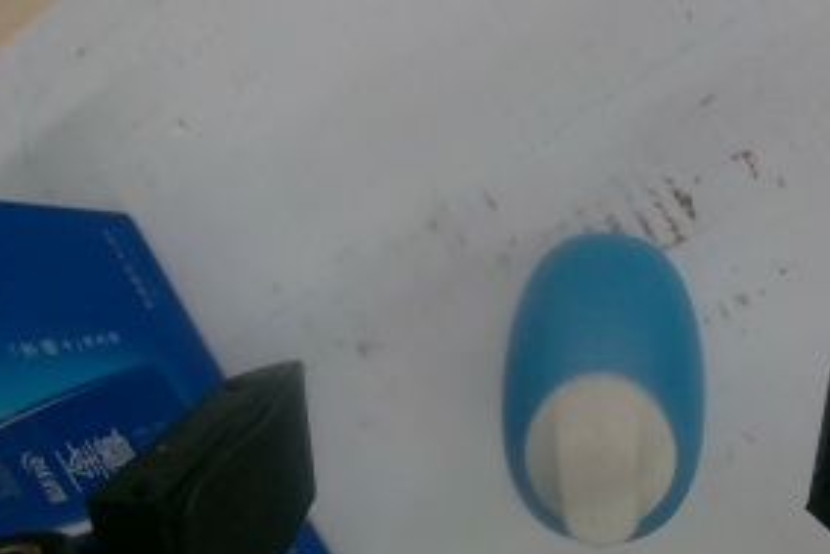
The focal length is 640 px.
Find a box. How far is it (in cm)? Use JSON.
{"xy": [45, 362], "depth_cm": 25.5}
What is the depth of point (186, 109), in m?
0.339
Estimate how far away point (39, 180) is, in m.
0.358
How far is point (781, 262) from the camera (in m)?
0.303
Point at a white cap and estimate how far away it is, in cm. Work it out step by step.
Location: (602, 447)
Edges: (545, 401), (653, 509)
Apparent span = √((653 − 545)² + (509 − 401)²) = 153 px
Physical span ≈ 3.3 cm
Distance from the camera = focal length × physical span ÷ apparent span = 640 × 3.3 ÷ 153 = 13.8 cm
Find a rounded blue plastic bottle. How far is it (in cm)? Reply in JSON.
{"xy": [605, 350], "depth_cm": 15.3}
